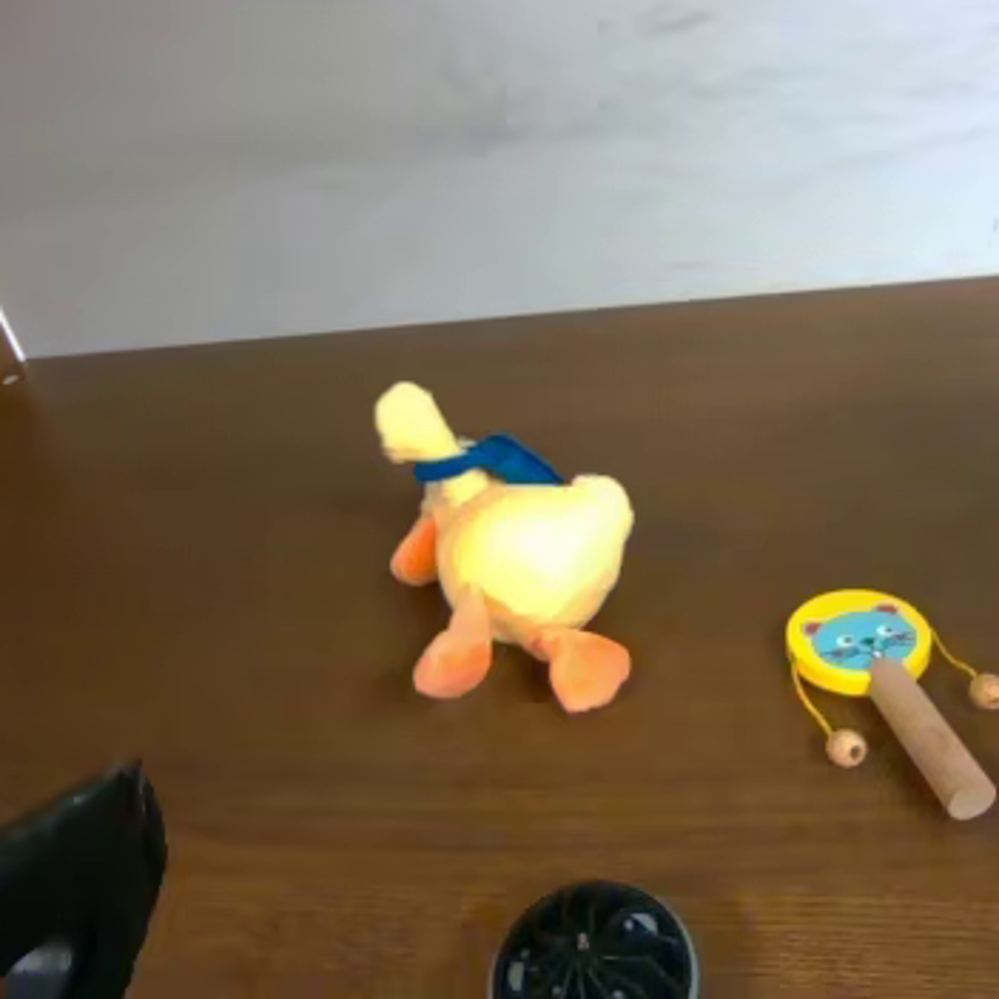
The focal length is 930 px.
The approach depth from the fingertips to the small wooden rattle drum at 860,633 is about 20.2 cm.
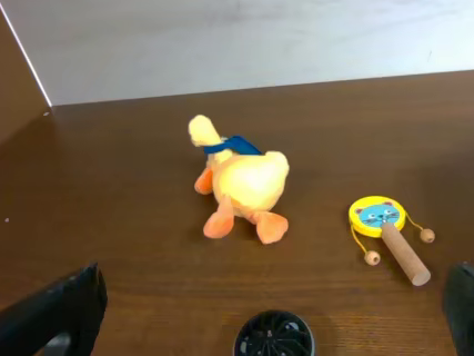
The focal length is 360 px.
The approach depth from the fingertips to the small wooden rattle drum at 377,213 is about 20.2 cm.
